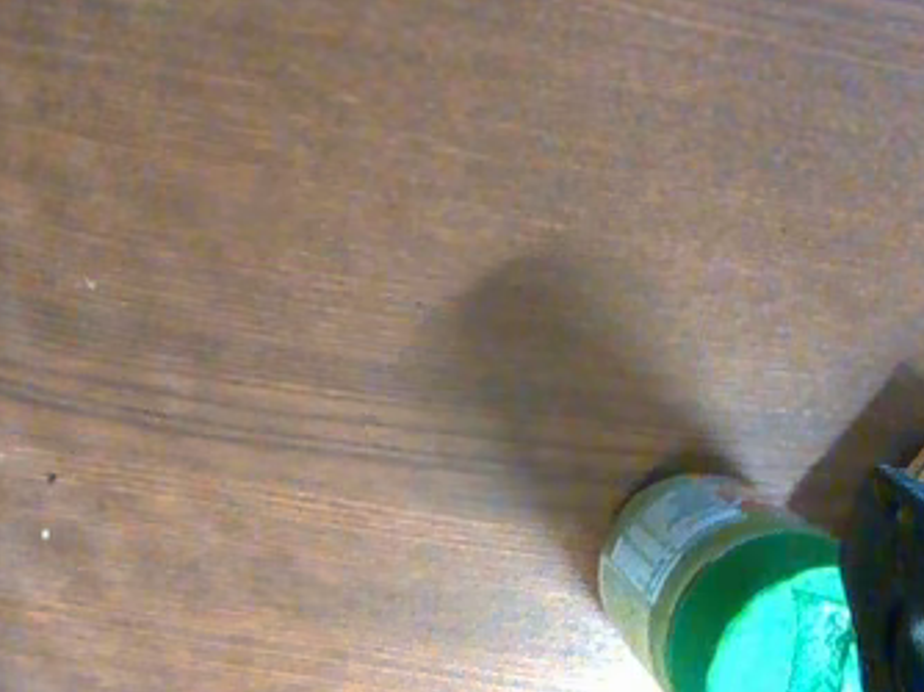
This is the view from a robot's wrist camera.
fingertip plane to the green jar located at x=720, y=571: 0.102 m
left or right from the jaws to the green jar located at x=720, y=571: right
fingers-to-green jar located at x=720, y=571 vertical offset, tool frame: 0.115 m down
